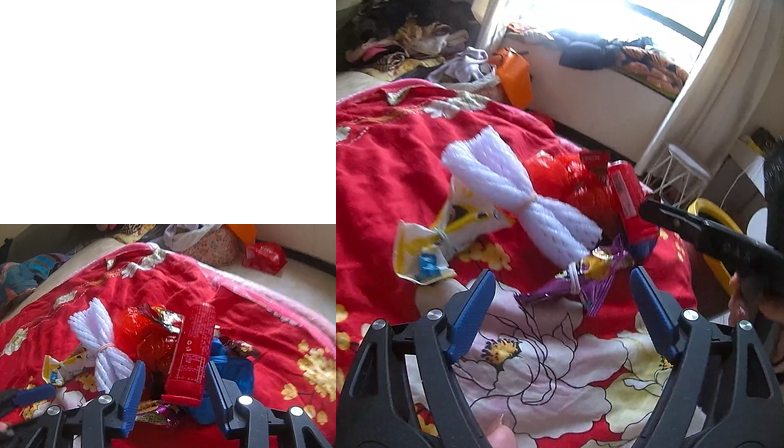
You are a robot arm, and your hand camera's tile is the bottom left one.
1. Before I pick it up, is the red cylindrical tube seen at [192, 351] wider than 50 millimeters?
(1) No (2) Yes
1
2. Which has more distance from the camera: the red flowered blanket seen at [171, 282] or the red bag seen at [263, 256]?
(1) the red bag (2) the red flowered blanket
1
